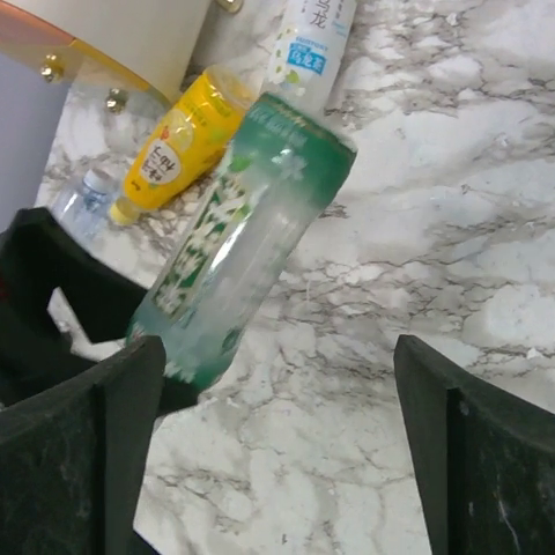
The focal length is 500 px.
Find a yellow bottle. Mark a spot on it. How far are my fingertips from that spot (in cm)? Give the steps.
Where the fingertips would meet: at (276, 342), depth ≈ 14.9 cm
Yellow bottle: at (182, 153), depth ≈ 50.8 cm
Ahead = object depth - fingertip depth = 50.8 - 14.9 = 35.9 cm
Right of the fingertips ≈ -11.3 cm
Down from the fingertips ≈ -14.8 cm
Distance = √(ahead² + right² + down²) = √(35.9² + (-11.3)² + (-14.8)²) = 40.4 cm
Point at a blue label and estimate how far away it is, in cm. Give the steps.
Position in the image: (304, 58)
Edge pixels: (289, 51), (325, 64)
Apparent span = √((325 - 289)² + (64 - 51)²) = 38 px
Actual span ≈ 3.3 cm
Distance from the camera = focal length × actual span / apparent span = 500 × 3.3 / 38 = 43.4 cm
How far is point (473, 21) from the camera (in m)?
0.406
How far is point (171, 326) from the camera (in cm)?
27.7
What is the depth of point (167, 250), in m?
0.574
